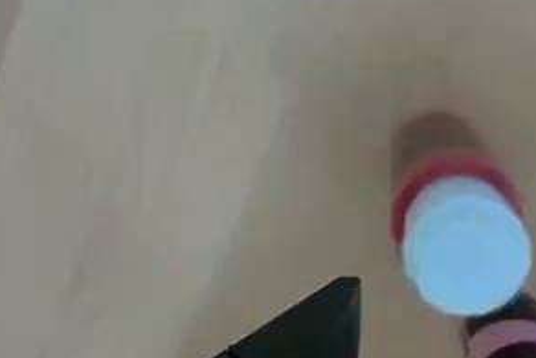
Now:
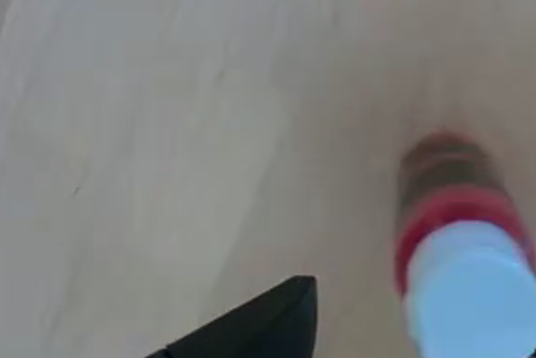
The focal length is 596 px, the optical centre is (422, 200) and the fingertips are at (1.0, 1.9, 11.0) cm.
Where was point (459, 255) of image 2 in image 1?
[453, 201]
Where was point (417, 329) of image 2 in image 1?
[414, 270]
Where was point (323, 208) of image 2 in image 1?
[321, 186]
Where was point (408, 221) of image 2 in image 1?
[403, 179]
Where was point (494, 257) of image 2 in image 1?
[485, 206]
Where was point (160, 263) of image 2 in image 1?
[164, 245]
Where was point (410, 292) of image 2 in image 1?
[407, 239]
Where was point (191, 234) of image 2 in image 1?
[194, 216]
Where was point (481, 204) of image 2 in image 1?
[472, 163]
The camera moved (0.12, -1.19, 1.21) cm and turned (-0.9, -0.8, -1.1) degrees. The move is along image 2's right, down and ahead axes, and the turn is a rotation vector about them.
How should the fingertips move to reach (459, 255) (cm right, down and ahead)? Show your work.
Match in image 1: (453, 201)
Lens distortion: small
Without the rotation = (453, 201) rotated by (0.9, 0.8, 1.1) degrees = (461, 192)
Disparity in y = 192 - 255 = -63 px
Pixels from centre = 192 - 200 = -8 px
Depth = (focal length · move down - pixels from centre · move ahead) / disparity = (596 · (-1.19) - (-8) · 1.21) / (-63) = (-709.24 - (-9.68)) / (-63) = -699.56 / (-63) = 11.1 cm
Right of the camera = (x - centre x) · depth / focal length = (459 - 422) · 11.1 / 596 = 0.7 cm
Down from the camera = (y - centre y) · depth / focal length = (255 - 200) · 11.1 / 596 = 1.0 cm
From the fingertips = (right, down, depth) - fingertips = (0.7, 1.0, 11.1) - (1.0, 1.9, 11.0) = (-0.3, -0.9, 0.1) cm
Between the fingers? yes
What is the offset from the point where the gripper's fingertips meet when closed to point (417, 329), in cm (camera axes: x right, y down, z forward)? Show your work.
Match in image 1: (414, 270)
Lens distortion: small
Without the rotation = (414, 270) rotated by (0.9, 0.8, 1.1) degrees = (421, 260)
Disparity in y = 260 - 329 = -69 px
Pixels from centre = 260 - 200 = 60 px
Depth = (focal length · move down - pixels from centre · move ahead) / disparity = (596 · (-1.19) - 60 · 1.21) / (-69) = (-709.24 - 72.6) / (-69) = -781.84 / (-69) = 11.3 cm
Right of the camera = (x - centre x) · depth / focal length = (417 - 422) · 11.3 / 596 = -0.1 cm
Down from the camera = (y - centre y) · depth / focal length = (329 - 200) · 11.3 / 596 = 2.4 cm
From the fingertips = (right, down, depth) - fingertips = (-0.1, 2.4, 11.3) - (1.0, 1.9, 11.0) = (-1.1, 0.5, 0.3) cm
Between the fingers? yes
